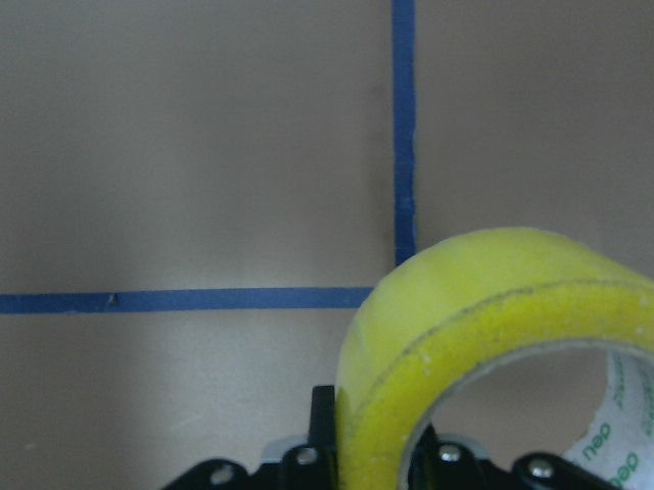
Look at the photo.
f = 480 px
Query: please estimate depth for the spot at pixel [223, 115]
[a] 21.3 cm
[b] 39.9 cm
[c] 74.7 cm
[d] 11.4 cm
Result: a
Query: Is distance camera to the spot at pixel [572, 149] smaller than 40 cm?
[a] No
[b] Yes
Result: b
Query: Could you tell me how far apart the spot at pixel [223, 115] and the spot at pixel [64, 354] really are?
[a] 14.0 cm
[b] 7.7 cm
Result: a
